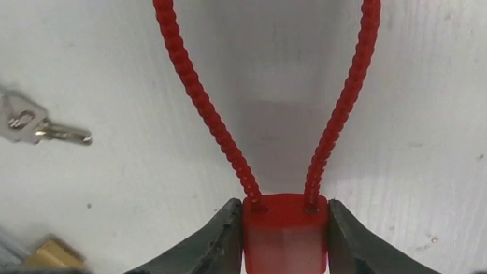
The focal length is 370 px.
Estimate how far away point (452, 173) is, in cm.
15.3
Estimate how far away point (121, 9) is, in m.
0.131
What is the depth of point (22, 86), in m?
0.153
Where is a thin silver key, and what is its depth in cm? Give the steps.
Location: (21, 121)
Edge pixels: (28, 142), (44, 108)
Span in pixels = sqrt((44 - 28)^2 + (142 - 108)^2) = 38 px
Real span: about 1.7 cm
Depth = focal length * real span / span in pixels = 370 * 1.7 / 38 = 16.6 cm
